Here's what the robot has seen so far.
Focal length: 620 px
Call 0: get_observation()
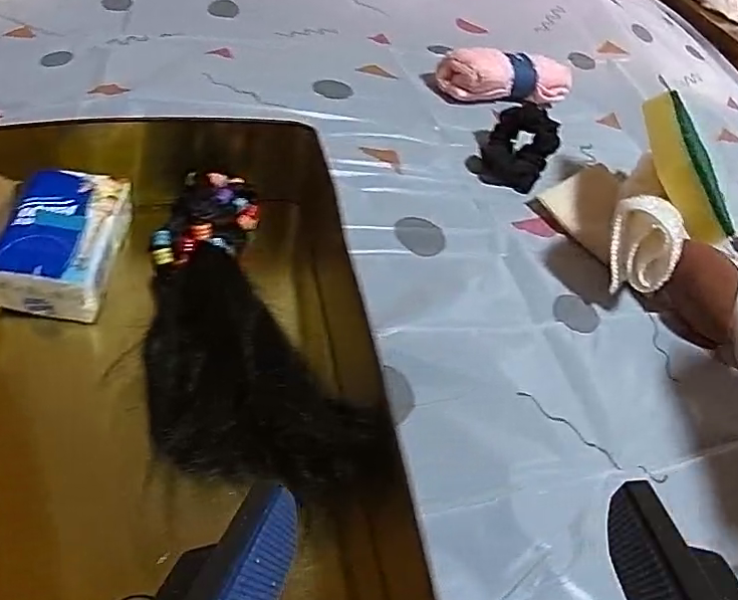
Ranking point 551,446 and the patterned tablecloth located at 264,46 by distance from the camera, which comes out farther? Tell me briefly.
I think the patterned tablecloth located at 264,46.
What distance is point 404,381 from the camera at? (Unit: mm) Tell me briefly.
Depth: 273 mm.
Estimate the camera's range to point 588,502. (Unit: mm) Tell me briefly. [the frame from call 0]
The camera is 246 mm from point 588,502.
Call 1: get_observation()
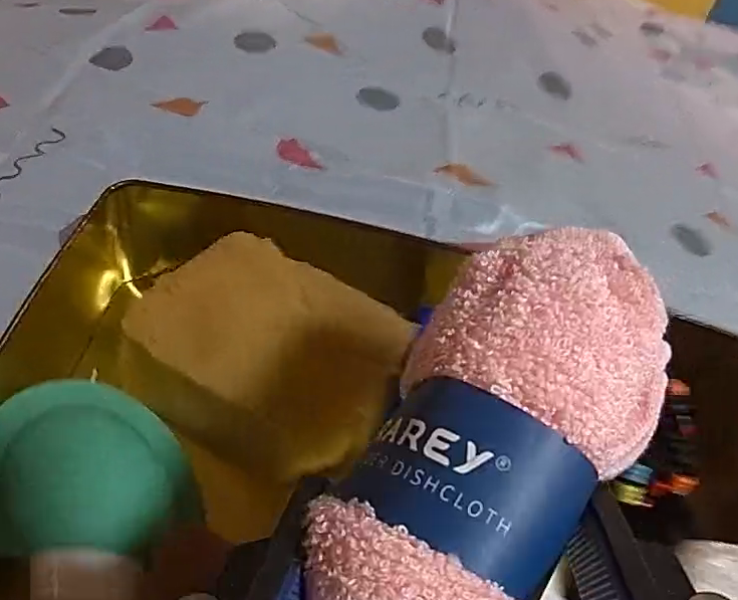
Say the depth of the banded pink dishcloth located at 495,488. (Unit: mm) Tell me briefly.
About 94 mm.
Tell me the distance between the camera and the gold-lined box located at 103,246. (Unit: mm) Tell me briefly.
It's roughly 216 mm from the lens.
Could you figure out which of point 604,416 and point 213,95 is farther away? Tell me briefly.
I'd go with point 213,95.
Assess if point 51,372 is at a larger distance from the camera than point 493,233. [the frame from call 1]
no
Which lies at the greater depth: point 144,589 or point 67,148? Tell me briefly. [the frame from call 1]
Point 67,148 is farther.
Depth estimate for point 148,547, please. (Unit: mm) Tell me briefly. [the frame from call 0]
Close to 199 mm.
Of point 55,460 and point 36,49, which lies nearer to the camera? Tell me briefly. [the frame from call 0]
I'd say point 55,460.
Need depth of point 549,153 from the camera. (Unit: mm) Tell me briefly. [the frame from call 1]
Around 386 mm.
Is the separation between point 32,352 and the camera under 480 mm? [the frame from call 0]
yes
